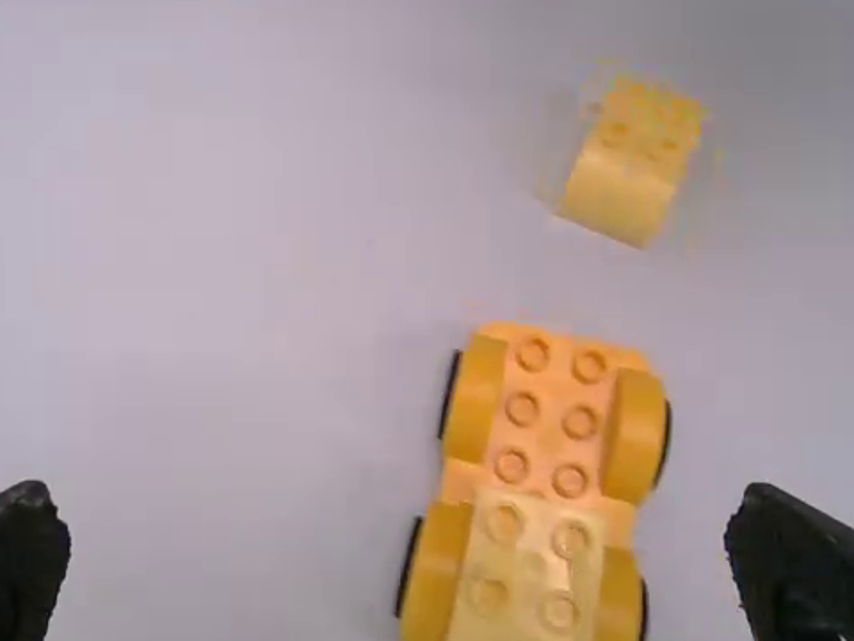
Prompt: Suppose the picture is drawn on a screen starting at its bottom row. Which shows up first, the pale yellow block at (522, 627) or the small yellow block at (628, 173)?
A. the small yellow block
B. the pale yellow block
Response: B.

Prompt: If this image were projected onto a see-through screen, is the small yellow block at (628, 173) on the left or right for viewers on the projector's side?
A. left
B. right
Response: B.

